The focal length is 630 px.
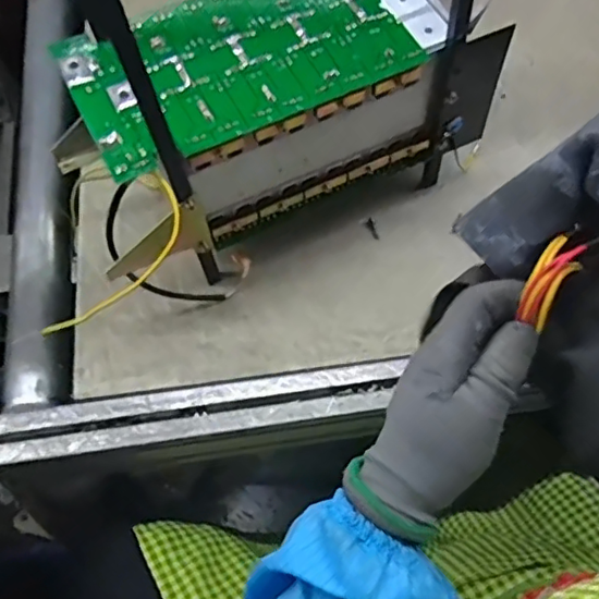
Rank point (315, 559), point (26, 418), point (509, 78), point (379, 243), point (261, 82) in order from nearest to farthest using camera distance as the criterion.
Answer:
point (315, 559) < point (261, 82) < point (26, 418) < point (379, 243) < point (509, 78)

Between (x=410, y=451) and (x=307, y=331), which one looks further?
(x=307, y=331)

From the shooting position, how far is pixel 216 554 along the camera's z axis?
1.833 feet

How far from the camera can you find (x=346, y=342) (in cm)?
52.0

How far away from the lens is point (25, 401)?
0.53m

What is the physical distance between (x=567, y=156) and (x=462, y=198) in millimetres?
269

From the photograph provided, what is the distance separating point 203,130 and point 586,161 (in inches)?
9.28

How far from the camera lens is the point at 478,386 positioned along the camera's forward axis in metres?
0.32

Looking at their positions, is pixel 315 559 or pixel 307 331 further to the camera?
pixel 307 331

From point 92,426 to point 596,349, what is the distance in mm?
378

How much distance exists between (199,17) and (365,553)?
370 millimetres

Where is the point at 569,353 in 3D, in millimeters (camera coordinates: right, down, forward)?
(150, 30, 330)

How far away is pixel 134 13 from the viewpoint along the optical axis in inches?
26.90

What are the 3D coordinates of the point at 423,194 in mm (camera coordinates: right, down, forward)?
(120, -98, 587)

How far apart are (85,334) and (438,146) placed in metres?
0.33

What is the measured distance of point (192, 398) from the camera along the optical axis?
0.51 metres

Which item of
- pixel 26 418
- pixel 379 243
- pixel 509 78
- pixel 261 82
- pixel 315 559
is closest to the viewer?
pixel 315 559

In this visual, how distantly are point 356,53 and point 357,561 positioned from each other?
0.33 meters

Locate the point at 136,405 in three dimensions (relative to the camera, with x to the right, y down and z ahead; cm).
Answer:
(-12.4, 8.5, 50.8)

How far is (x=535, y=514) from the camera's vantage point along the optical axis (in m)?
0.60

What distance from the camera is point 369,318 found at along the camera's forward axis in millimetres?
525

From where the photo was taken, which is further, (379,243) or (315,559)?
(379,243)

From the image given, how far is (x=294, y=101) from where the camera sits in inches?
16.65
